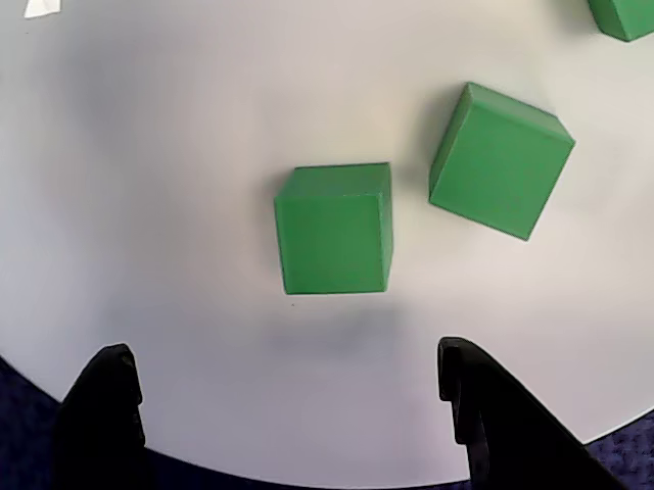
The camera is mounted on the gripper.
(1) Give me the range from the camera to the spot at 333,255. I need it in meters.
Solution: 0.113 m
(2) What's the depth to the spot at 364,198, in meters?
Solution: 0.108 m
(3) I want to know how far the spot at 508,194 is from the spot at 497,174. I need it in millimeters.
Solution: 4 mm
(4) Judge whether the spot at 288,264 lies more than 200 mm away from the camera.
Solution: No
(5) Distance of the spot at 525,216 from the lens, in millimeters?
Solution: 103 mm
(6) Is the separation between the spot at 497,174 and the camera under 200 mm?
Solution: Yes
